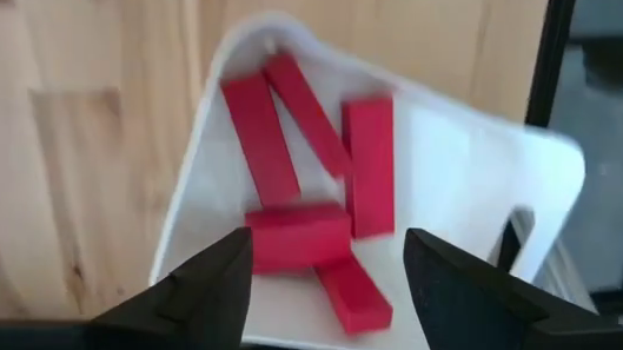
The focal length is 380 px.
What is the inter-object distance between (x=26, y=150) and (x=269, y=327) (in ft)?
0.529

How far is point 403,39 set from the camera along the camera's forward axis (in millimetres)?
242

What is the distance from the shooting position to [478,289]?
73mm

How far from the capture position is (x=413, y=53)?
24.7cm

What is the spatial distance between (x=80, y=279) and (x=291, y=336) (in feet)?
0.462

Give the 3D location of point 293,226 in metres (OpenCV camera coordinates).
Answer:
(-0.011, 0.030, 0.223)

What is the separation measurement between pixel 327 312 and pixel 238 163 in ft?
0.334

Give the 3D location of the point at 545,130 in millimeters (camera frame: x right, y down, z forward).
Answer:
(177, -34, 292)

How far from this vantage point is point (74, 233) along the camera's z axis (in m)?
0.220

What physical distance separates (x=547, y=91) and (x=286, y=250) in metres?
0.222

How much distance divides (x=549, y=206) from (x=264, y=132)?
165mm

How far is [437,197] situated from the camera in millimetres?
276

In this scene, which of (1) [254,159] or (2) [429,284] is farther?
(1) [254,159]

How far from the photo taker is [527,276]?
0.221 m

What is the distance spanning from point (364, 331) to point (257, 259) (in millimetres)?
71

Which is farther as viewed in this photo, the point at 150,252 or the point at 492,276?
the point at 150,252

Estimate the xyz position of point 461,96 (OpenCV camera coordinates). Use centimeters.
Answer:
(10.2, -5.4, 26.5)

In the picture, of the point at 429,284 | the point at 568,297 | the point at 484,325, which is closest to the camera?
the point at 484,325

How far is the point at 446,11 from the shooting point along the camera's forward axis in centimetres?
24.5

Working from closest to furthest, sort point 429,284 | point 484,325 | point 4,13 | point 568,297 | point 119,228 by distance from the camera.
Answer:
1. point 484,325
2. point 429,284
3. point 4,13
4. point 119,228
5. point 568,297

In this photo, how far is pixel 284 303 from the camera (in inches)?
7.99

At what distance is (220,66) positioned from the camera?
143mm

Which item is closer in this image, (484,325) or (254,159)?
(484,325)
